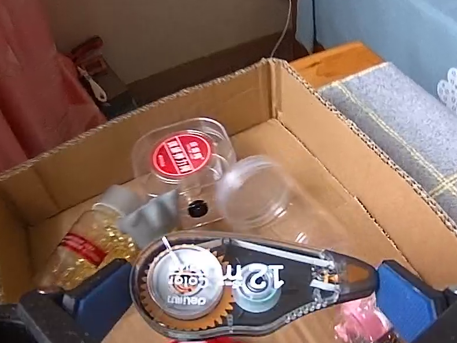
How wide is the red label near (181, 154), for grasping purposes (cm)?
4.4
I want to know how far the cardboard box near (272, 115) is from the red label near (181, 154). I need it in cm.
11.0
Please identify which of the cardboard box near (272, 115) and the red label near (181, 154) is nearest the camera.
red label
